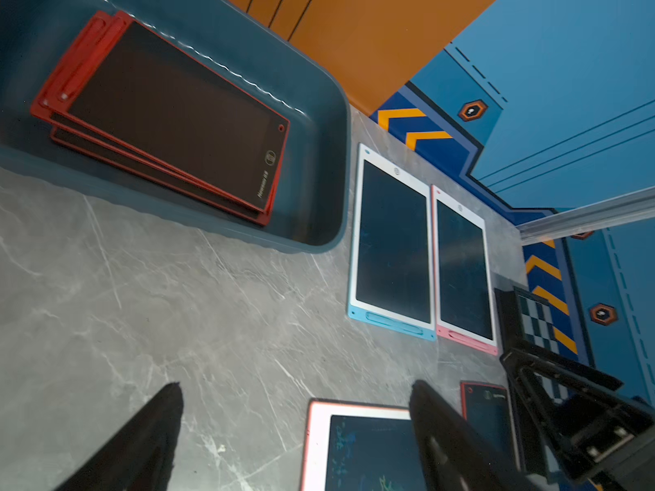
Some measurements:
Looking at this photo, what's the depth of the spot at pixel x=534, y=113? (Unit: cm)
Around 53.3 centimeters.
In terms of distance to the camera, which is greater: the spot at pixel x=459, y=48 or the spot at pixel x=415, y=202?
The spot at pixel x=415, y=202.
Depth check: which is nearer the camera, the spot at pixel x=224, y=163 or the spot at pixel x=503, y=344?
The spot at pixel x=224, y=163.
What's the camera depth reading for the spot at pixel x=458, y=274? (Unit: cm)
Around 56.9 centimeters.
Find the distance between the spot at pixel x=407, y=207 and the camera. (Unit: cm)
Around 52.4 centimeters.
